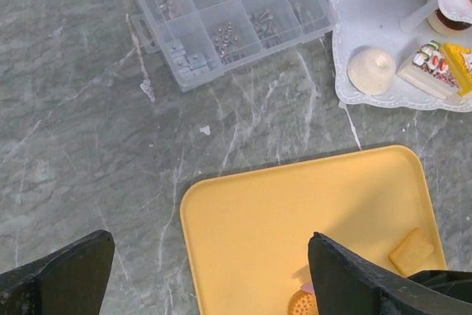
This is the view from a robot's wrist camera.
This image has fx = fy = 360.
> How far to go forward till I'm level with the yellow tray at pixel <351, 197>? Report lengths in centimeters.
Roughly 19.2 centimeters.
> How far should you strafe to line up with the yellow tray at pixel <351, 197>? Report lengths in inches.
Close to 6.3 inches to the right.
